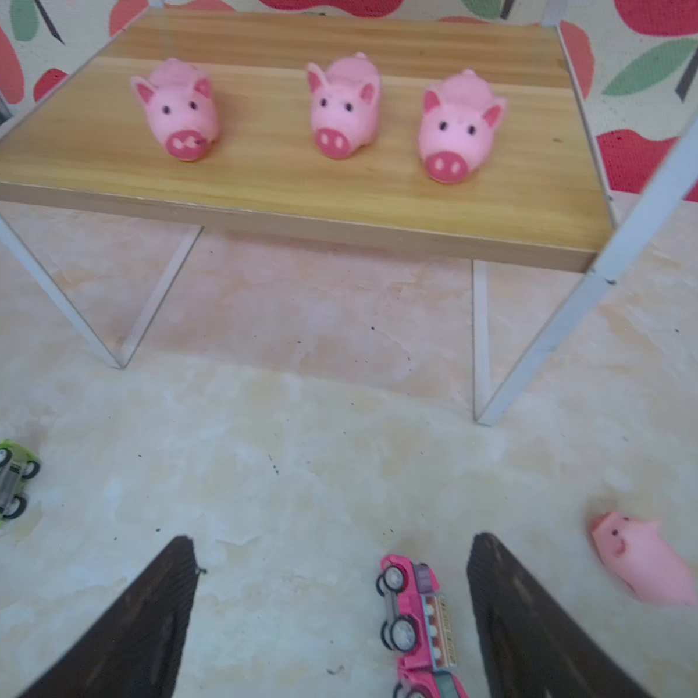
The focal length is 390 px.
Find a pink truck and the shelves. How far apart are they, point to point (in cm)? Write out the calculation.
Pink truck: at (412, 609), depth ~ 20.1 cm
Shelves: at (282, 181), depth ~ 18.1 cm
Difference across the image ~ 20.9 cm
Depth difference = 20.1 - 18.1 = 2.0 cm
Straight-line distance = sqrt(difference across the image**2 + depth difference**2) = sqrt(20.9**2 + 2.0**2) = 21.0 cm
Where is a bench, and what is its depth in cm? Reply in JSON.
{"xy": [292, 217], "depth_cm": 16.8}
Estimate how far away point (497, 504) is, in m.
0.253
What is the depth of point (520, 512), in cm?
25.0
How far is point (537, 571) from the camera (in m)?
0.233
